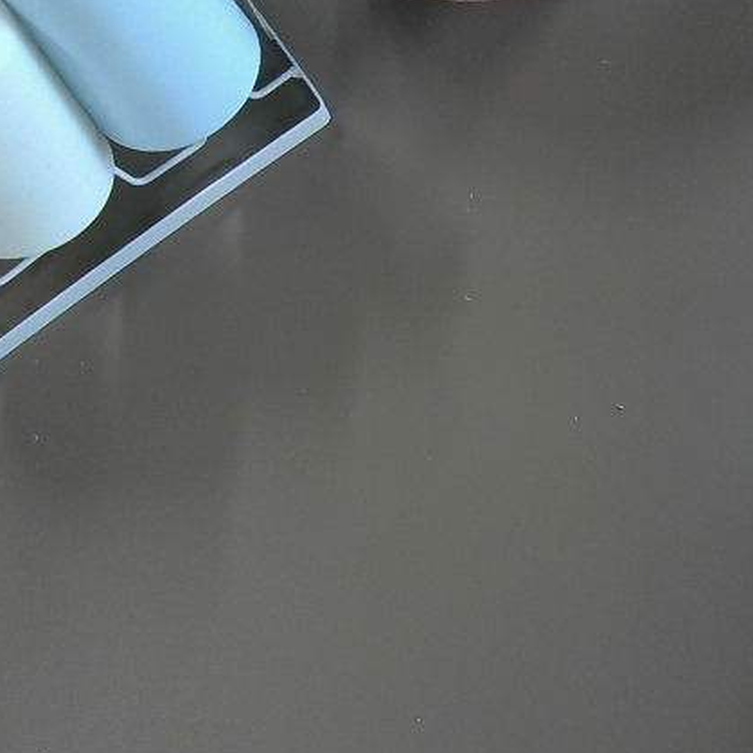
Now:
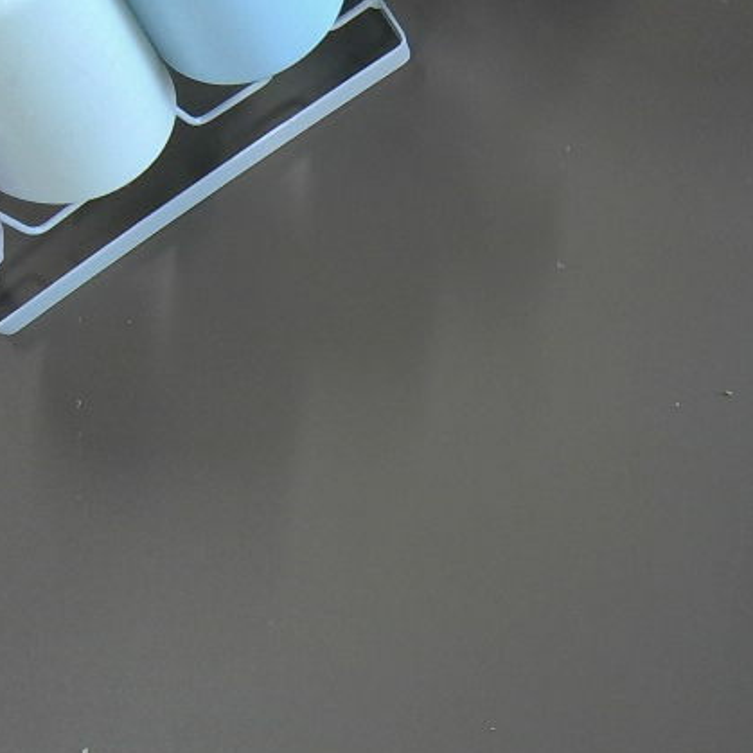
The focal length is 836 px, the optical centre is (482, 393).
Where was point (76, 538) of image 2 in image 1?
[35, 561]
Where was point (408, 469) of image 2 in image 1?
[337, 487]
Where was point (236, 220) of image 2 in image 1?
[177, 267]
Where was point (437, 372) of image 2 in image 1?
[361, 398]
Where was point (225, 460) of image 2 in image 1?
[171, 485]
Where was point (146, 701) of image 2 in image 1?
[101, 710]
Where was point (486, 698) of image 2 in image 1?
[412, 692]
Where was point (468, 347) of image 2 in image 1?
[388, 374]
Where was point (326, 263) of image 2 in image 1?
[259, 303]
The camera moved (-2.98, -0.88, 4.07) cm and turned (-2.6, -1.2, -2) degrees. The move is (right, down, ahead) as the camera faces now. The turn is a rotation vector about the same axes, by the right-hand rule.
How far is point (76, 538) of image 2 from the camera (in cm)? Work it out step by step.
In image 1: (35, 561)
Lens distortion: small
With the camera's turn undone = (35, 561) rotated by (2.6, 1.2, 2) degrees = (56, 505)
Disparity in y = 505 − 538 = -33 px
Pixels from centre = 505 − 393 = 112 px
Depth = (focal length × move down − pixels from centre × move ahead) ÷ disparity = (836 × (-0.88) − 112 × 4.07) ÷ (-33) = (-735.68 − 455.84) ÷ (-33) = -1191.52 ÷ (-33) = 36.1 cm
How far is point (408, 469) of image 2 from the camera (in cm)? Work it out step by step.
In image 1: (337, 487)
Lens distortion: small
With the camera's turn undone = (337, 487) rotated by (2.6, 1.2, 2) degrees = (353, 444)
Disparity in x = 353 − 408 = -55 px
Pixels from centre = 353 − 482 = -129 px
Depth = (focal length × move right − pixels from centre × move ahead) ÷ disparity = (836 × (-2.98) − (-129) × 4.07) ÷ (-55) = (-2491.28 − (-525.03)) ÷ (-55) = -1966.25 ÷ (-55) = 35.8 cm
